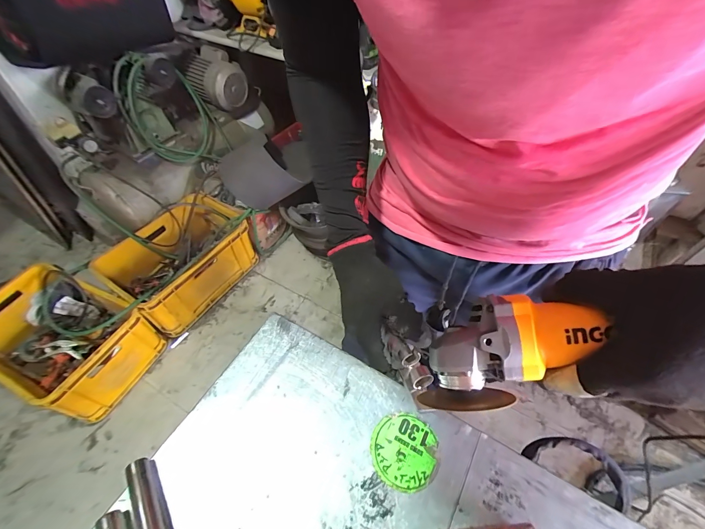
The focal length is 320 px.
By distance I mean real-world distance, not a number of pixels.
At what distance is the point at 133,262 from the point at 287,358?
1.326 metres

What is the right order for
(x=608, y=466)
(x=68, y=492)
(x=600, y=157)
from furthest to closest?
(x=68, y=492) > (x=608, y=466) > (x=600, y=157)

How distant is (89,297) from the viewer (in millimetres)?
1226

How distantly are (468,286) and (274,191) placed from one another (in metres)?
1.396

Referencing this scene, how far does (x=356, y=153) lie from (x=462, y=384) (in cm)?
28.9

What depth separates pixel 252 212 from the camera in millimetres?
1459

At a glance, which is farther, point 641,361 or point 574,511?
point 574,511

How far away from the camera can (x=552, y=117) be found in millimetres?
211

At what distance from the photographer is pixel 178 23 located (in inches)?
62.05

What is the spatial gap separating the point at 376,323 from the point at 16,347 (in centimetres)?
160.7

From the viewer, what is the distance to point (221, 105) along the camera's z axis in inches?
60.33

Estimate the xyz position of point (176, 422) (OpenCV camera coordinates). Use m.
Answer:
(-0.652, 0.585, 1.177)

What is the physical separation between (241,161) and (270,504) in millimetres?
1542

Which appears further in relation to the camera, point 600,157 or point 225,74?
point 225,74

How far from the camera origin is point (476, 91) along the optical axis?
0.689ft

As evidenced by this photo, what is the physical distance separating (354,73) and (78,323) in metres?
1.437

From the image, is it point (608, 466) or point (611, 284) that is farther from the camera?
point (608, 466)

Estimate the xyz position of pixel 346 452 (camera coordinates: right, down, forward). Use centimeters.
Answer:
(-0.6, 18.4, 31.3)

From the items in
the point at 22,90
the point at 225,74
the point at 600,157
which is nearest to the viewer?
the point at 600,157

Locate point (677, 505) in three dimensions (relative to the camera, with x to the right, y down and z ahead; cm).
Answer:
(102.1, 75.8, 100.2)

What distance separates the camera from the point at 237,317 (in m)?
1.422

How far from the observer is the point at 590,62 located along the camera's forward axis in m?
0.171

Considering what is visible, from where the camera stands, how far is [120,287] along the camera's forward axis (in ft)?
4.382
